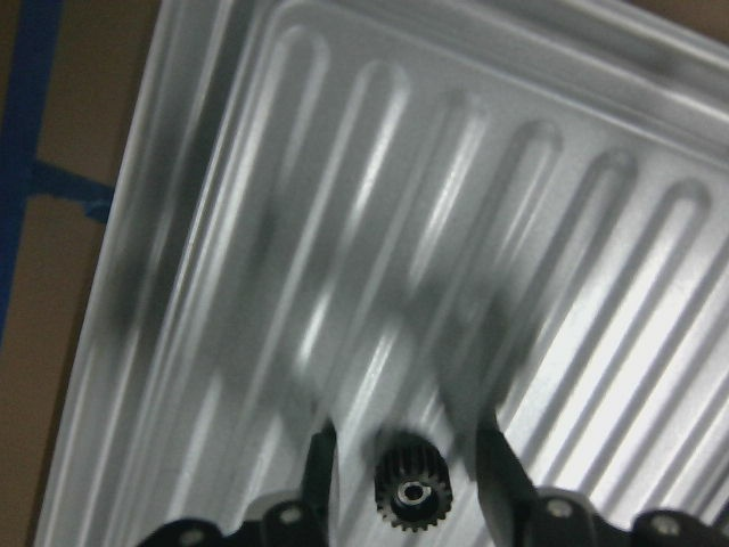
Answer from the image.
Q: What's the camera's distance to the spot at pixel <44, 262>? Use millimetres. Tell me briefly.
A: It's about 143mm away.
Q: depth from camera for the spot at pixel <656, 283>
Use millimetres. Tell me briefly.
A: Roughly 138mm from the viewpoint.
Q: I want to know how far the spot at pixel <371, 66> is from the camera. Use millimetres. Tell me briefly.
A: 126mm from the camera.
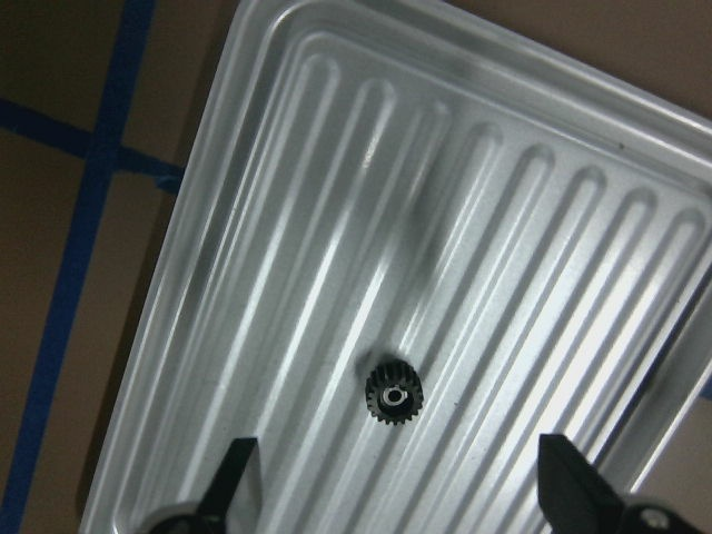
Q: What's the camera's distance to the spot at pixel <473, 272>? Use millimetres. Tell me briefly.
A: It's about 191mm away.
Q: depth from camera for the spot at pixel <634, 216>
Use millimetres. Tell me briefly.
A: Roughly 186mm from the viewpoint.
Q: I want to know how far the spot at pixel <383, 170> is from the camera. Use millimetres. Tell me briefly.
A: 182mm from the camera.
